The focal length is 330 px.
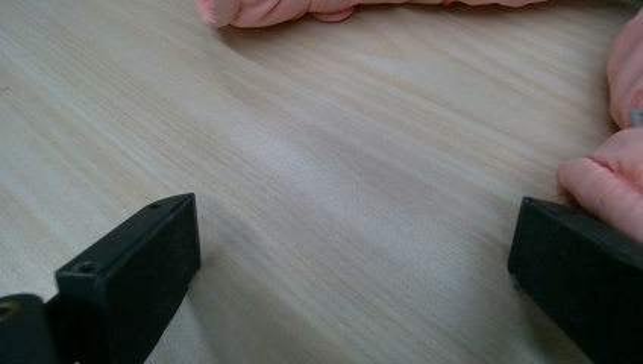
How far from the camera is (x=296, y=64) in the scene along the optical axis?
13.7 cm

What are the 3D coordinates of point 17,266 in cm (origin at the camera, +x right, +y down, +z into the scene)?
(-9.3, 2.6, 10.1)

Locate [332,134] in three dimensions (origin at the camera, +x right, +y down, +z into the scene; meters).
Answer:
(0.004, -0.017, 0.121)

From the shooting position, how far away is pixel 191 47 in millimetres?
142

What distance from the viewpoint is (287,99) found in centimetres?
12.9

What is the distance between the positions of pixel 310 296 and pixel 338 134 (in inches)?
2.27

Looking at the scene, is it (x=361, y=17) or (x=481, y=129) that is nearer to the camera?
(x=481, y=129)

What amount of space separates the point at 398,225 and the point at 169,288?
2.67 inches

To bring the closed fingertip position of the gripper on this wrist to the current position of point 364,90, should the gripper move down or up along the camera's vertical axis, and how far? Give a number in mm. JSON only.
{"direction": "up", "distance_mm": 43}

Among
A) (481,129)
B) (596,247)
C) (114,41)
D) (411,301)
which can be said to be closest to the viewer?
(596,247)

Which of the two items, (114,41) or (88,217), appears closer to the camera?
(88,217)

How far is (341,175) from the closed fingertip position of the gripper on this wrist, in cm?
0.9

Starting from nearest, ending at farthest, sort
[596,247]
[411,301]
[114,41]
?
[596,247] < [411,301] < [114,41]

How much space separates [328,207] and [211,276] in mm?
42

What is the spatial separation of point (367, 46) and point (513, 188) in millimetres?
81

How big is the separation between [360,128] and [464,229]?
0.050 m

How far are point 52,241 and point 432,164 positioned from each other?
0.418ft

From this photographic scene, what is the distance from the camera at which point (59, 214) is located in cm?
10.8

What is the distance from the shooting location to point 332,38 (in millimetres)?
144

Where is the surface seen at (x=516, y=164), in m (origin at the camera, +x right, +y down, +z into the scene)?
(0.068, -0.006, 0.114)

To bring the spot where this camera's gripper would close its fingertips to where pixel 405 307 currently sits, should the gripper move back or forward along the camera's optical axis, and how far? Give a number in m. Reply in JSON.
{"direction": "back", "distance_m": 0.018}

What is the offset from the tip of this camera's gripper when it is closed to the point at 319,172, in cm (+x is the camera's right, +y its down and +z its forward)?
(-0.9, -1.0, 0.2)

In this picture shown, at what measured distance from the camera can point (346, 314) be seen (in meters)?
0.094

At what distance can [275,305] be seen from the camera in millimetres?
95

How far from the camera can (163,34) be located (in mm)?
146

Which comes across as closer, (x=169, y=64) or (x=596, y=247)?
(x=596, y=247)

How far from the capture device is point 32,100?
13.0 cm
